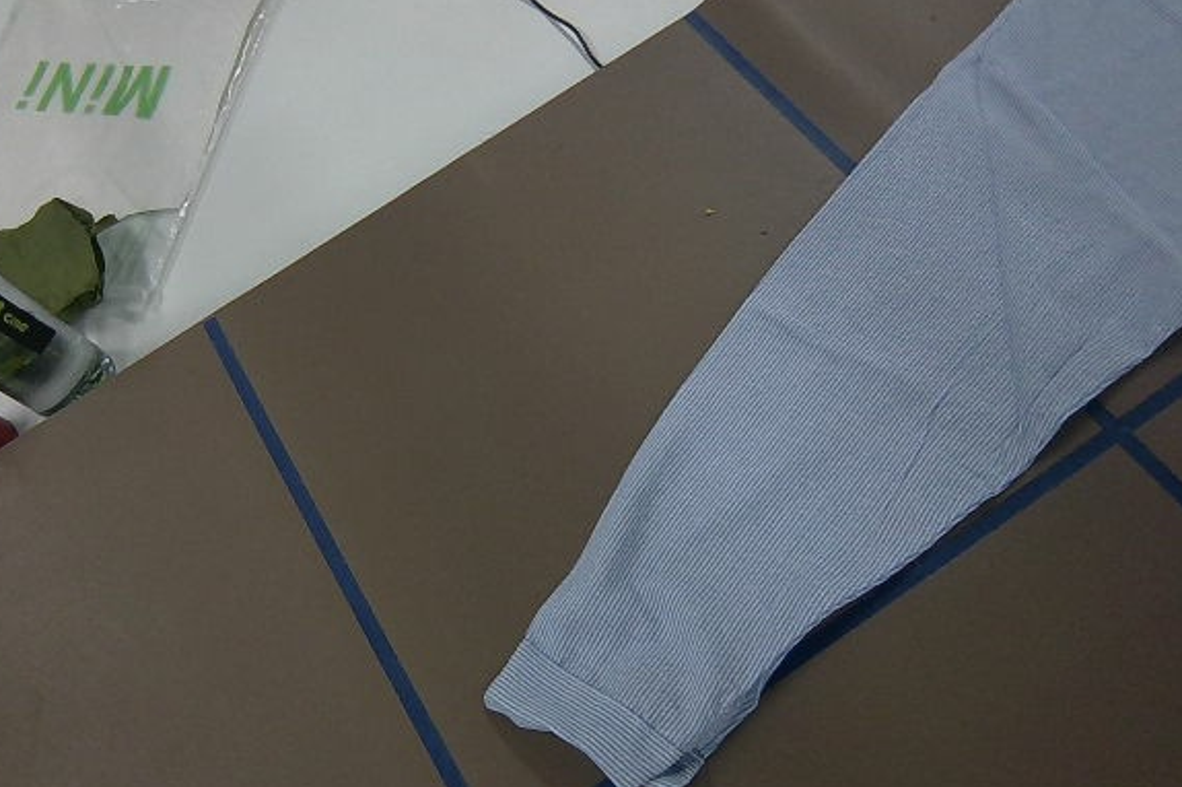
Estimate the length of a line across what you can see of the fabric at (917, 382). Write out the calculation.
Actual size ≈ 18.7 cm
Edge pixels: (789, 249), (1011, 479)
Apparent size = √((1011 - 789)² + (479 - 249)²) = 320 px
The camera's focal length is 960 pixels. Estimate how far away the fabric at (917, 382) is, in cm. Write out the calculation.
Depth = focal length × actual size / apparent size = 960 × 18.7 / 320 = 56.1 cm
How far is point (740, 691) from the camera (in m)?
0.486
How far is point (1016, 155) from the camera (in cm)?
59.3
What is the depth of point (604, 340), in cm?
59.5
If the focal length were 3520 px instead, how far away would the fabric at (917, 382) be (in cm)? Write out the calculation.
Depth = focal length × actual size / apparent size = 3520 × 18.7 / 320 = 205.7 cm
